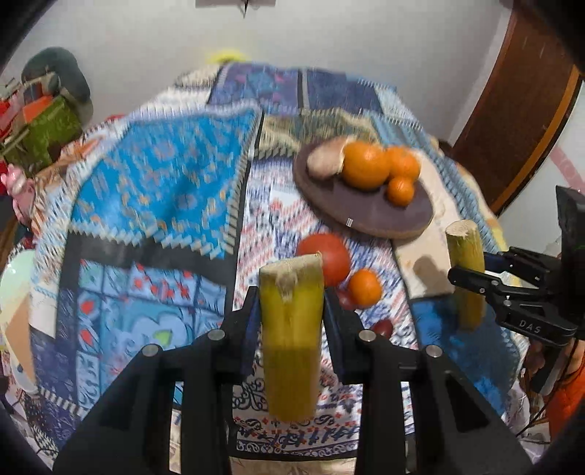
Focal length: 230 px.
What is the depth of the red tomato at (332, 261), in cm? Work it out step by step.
Real size ≈ 4.6 cm
Opposite edges: (308, 236), (346, 276)
Size in the image = √((346 - 308)² + (276 - 236)²) = 55 px
Distance from the camera = focal length · real size / size in the image = 230 · 4.6 / 55 = 19.2 cm
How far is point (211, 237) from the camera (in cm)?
21.4
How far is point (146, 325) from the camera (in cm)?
14.1
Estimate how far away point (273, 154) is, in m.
0.298
